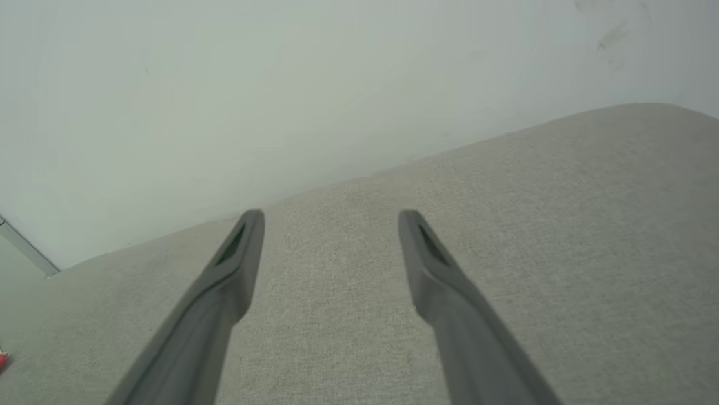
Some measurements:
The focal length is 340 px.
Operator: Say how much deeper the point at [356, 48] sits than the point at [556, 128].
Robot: approx. 132 mm
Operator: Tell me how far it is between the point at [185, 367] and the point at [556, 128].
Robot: approx. 490 mm
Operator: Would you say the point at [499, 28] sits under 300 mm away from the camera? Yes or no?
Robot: no
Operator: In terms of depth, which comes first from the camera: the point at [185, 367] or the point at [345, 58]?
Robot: the point at [185, 367]
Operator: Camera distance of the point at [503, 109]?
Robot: approx. 628 mm
